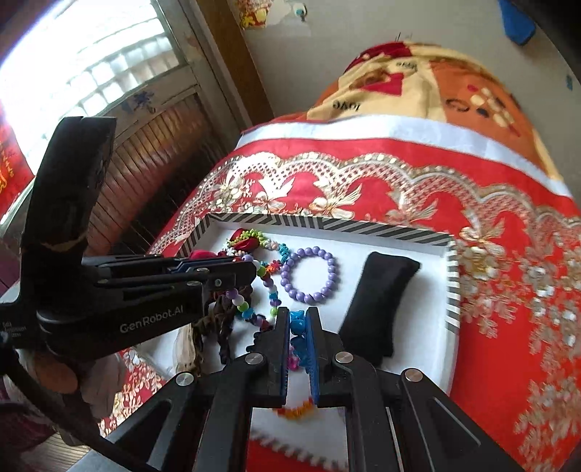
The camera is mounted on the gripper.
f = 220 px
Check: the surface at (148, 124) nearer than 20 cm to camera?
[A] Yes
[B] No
[B] No

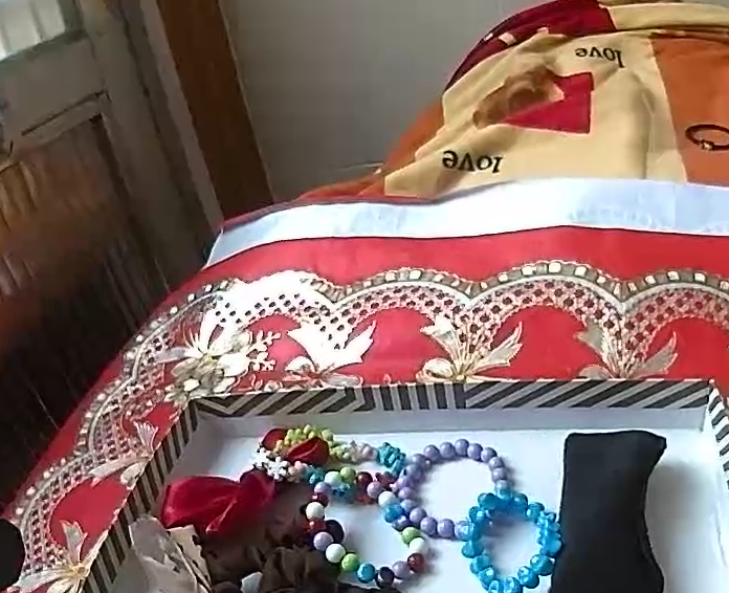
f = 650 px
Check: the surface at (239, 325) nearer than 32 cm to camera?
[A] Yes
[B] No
[B] No

